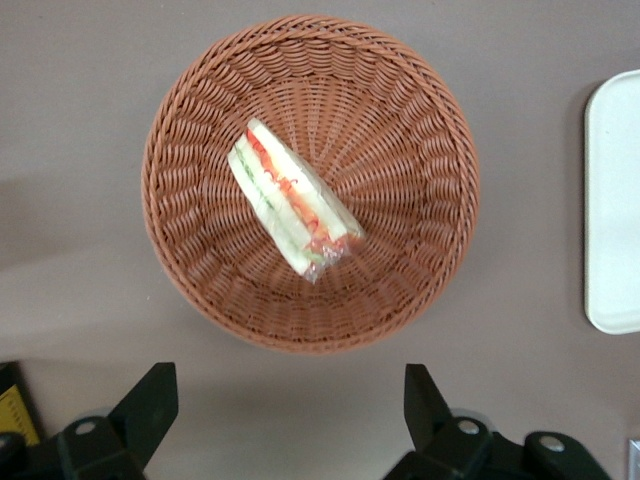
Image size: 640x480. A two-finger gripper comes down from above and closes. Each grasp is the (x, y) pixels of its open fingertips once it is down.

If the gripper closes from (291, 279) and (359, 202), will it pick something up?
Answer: Yes

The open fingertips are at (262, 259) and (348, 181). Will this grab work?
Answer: Yes

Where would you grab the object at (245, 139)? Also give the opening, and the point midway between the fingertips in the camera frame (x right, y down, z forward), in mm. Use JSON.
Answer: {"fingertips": [[260, 253], [346, 186]], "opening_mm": 84, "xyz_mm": [-15, -18, 292]}

